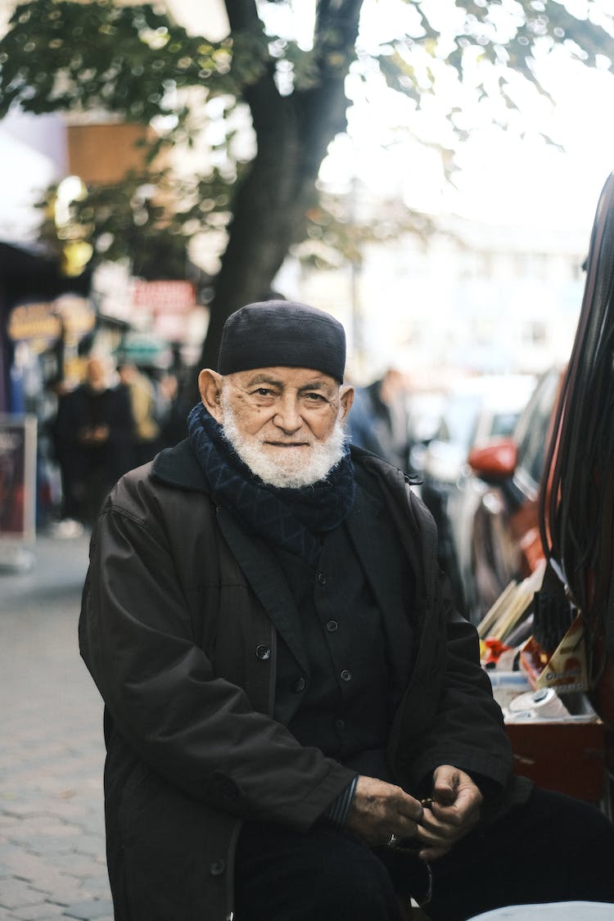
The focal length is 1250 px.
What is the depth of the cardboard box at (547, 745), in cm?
313.1
